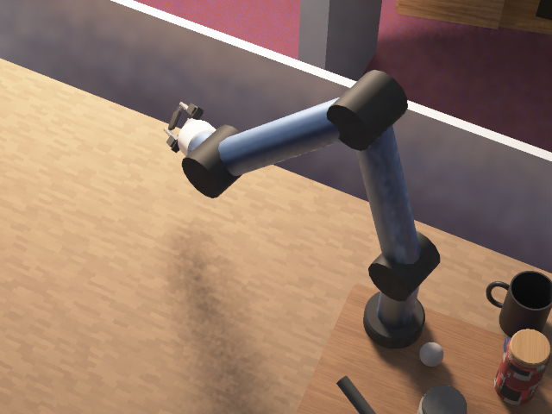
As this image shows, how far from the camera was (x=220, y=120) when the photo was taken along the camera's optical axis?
252.1 centimetres

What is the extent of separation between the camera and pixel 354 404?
187.0 centimetres

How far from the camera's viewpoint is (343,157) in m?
2.42

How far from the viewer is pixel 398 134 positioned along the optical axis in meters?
2.28

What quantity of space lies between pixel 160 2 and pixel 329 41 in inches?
33.26

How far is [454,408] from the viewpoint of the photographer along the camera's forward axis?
1.88 m

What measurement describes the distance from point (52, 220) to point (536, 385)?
954 mm

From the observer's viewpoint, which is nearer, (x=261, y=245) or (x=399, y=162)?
(x=399, y=162)

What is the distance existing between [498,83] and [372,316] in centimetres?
149.2

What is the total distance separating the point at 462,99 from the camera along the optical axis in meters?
3.31

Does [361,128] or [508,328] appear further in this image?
[508,328]

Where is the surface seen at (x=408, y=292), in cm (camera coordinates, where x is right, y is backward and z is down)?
(21.8, -188.6, 14.1)

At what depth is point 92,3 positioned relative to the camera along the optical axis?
94.92 inches

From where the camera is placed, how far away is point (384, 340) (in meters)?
2.04

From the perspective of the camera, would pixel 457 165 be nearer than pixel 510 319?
No

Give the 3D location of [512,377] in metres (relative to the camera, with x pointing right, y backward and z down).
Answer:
(0.397, -1.923, 0.286)

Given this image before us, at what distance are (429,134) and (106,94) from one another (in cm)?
80.9
